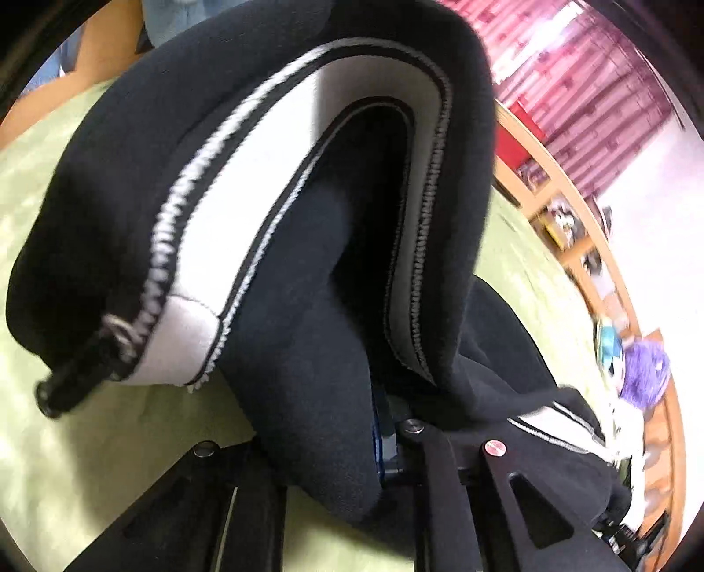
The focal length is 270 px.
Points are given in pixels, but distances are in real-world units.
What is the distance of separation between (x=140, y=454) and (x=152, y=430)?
0.056 ft

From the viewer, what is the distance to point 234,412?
5.38 inches

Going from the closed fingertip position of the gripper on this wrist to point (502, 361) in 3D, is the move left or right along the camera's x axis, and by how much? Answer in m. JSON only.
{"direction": "right", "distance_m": 0.120}

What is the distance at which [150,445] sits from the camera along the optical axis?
0.101 meters

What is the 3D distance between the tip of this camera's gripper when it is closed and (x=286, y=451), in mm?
61

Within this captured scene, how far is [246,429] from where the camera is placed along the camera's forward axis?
13.5 centimetres

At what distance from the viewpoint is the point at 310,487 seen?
0.229 ft

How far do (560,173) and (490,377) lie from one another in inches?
35.12

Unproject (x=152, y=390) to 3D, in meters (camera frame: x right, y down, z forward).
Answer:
(-0.111, 0.048, 0.117)

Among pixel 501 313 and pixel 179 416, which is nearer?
pixel 179 416

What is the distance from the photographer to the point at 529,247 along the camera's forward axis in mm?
654

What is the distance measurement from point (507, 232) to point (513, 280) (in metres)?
0.206

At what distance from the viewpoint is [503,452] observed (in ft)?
0.205

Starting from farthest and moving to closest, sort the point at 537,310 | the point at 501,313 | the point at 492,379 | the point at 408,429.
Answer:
the point at 537,310
the point at 501,313
the point at 492,379
the point at 408,429

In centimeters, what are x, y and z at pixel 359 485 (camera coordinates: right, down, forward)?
(0.3, 5.6, 7.0)

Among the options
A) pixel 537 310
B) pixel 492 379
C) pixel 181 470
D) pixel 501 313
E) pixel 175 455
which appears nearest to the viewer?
pixel 181 470

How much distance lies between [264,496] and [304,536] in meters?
0.104

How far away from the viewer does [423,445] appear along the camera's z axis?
0.236 ft

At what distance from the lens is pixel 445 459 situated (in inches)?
2.56

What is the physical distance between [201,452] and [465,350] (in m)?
0.176

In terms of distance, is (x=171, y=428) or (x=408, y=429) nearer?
(x=408, y=429)

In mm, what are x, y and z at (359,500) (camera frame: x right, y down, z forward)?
(3, 61, 69)

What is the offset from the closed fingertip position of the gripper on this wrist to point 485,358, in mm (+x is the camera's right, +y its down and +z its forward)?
(102, 5, 54)

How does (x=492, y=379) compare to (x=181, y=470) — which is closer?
(x=181, y=470)

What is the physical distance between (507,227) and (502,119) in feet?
1.231

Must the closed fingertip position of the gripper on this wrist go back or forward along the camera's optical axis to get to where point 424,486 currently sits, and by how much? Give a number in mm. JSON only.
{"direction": "back", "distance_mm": 74}

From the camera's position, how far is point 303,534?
0.112 metres
